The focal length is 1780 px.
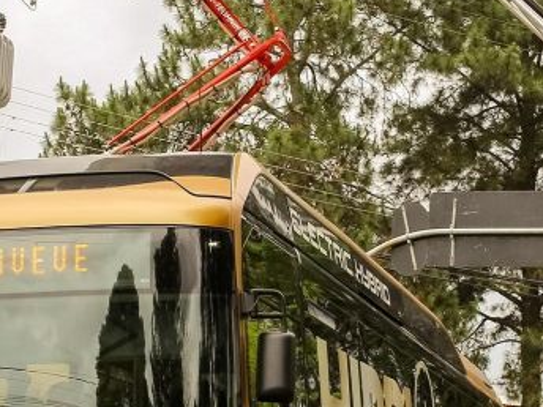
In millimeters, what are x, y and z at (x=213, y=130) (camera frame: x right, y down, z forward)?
(-731, -935, 22759)

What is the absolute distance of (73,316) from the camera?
31.7 feet

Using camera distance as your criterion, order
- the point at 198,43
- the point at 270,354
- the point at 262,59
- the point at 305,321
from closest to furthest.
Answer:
the point at 270,354, the point at 305,321, the point at 262,59, the point at 198,43

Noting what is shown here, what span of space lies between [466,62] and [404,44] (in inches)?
58.7

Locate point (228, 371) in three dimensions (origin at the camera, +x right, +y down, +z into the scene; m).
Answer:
(-0.23, 0.90, 9.47)

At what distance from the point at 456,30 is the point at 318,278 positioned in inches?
1064

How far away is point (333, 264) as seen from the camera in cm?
1228

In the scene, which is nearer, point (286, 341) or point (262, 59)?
point (286, 341)

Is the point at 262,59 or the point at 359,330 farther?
the point at 262,59

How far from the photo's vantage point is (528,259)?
841 inches

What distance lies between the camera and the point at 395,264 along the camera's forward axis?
74.3 ft

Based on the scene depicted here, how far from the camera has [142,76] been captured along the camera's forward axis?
127 ft

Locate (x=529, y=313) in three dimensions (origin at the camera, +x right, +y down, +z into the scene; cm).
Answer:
(556, 236, 3805)

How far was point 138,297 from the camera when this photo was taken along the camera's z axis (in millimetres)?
9667

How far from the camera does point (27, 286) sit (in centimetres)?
982

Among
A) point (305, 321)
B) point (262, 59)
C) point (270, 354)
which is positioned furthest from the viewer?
point (262, 59)

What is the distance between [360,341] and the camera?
12674mm

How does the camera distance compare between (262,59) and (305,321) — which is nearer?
(305,321)

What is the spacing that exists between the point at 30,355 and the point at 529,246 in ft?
41.8

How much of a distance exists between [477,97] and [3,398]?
29473 millimetres

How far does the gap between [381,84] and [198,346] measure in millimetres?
29029

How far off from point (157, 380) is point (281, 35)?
15.7 m

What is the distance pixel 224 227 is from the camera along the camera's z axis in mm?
9793
